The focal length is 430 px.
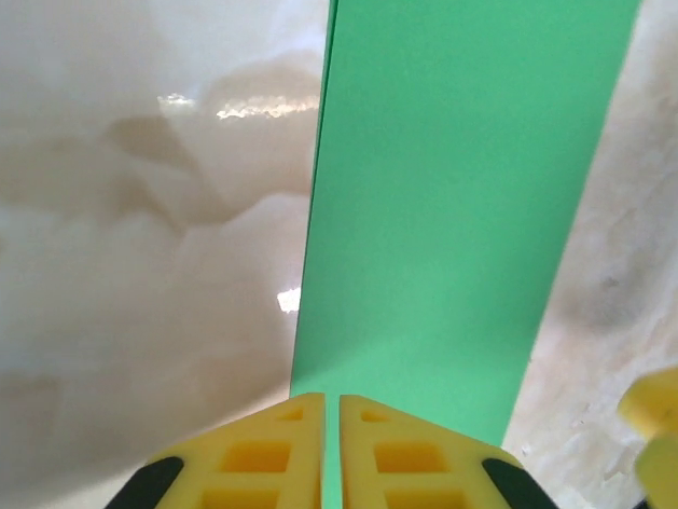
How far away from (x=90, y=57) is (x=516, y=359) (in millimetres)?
142

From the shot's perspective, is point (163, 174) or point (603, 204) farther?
point (603, 204)

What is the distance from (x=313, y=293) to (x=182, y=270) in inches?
1.17

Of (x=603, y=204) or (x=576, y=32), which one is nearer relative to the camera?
(x=576, y=32)

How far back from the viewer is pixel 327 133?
3.33 inches

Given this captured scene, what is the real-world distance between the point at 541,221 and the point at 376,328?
0.07m

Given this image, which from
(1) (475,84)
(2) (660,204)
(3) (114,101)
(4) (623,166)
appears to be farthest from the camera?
(2) (660,204)

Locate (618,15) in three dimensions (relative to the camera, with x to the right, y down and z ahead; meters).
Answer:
(0.078, -0.067, 0.120)

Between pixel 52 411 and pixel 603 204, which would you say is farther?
pixel 603 204

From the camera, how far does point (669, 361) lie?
247 mm

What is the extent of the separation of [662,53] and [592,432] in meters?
0.18

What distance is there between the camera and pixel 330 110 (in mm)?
83

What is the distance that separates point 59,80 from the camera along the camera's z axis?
60 mm

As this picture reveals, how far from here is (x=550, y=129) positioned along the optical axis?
0.382ft

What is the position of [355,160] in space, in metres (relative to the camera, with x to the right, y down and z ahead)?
(0.003, -0.020, 0.089)

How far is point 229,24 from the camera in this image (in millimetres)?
69

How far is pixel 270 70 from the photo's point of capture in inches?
2.95

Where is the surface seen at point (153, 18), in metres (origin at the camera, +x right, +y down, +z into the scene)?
(-0.028, -0.036, 0.063)

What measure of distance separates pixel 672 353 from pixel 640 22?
199 mm

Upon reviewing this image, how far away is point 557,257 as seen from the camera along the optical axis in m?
0.14

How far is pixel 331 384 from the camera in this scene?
10.7 cm

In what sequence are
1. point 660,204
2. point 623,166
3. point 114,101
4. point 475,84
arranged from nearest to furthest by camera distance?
point 114,101
point 475,84
point 623,166
point 660,204

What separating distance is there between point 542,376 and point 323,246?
12.4 centimetres
